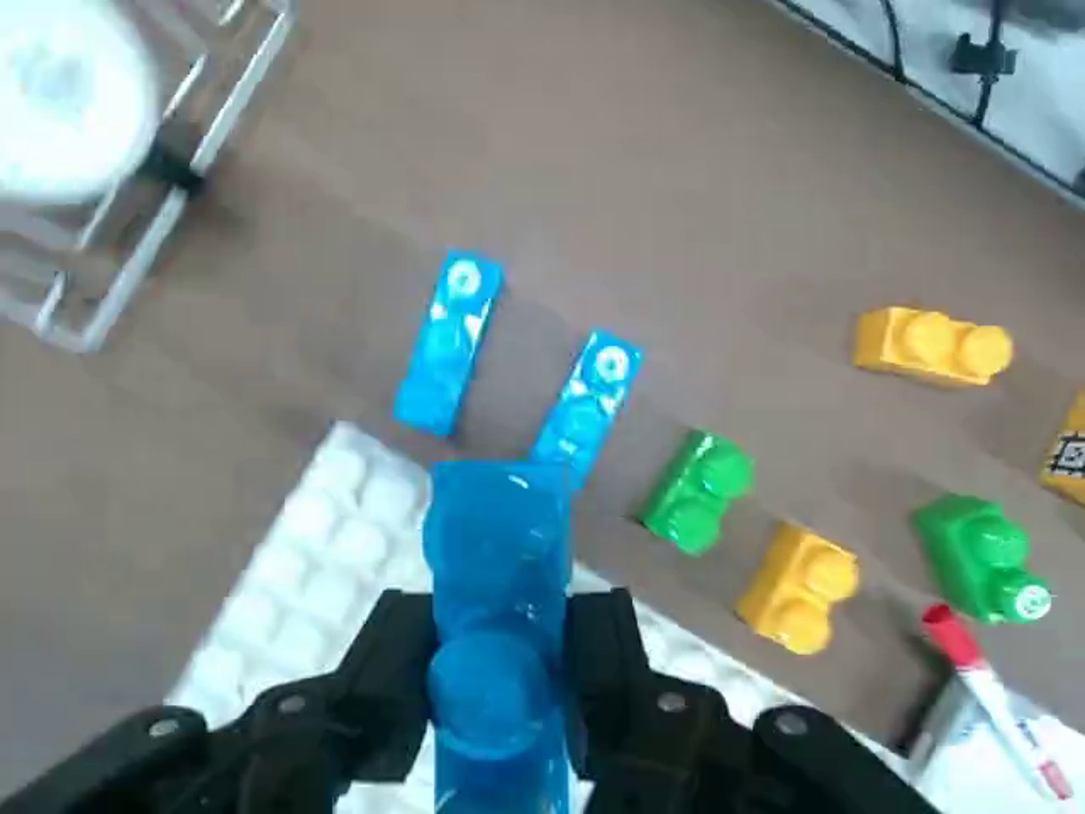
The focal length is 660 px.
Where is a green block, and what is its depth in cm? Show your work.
Position in the image: (977, 550)
Edges: (956, 496), (1008, 621)
Span in pixels = √((1008 − 956)² + (621 − 496)²) = 135 px
Physical span ≈ 7.2 cm
Distance from the camera = focal length × physical span ÷ span in pixels = 660 × 7.2 ÷ 135 = 35.2 cm
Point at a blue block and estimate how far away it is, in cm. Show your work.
Position in the image: (450, 338)
Edges: (419, 427), (477, 255)
Span in pixels = √((477 − 419)² + (427 − 255)²) = 182 px
Physical span ≈ 9.3 cm
Distance from the camera = focal length × physical span ÷ span in pixels = 660 × 9.3 ÷ 182 = 33.7 cm
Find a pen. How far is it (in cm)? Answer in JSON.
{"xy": [943, 626], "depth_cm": 34.2}
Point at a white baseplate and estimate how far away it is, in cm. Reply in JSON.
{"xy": [341, 543], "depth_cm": 34.9}
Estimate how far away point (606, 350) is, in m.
0.338
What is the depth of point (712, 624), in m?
0.393
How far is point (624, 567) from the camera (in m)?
0.391
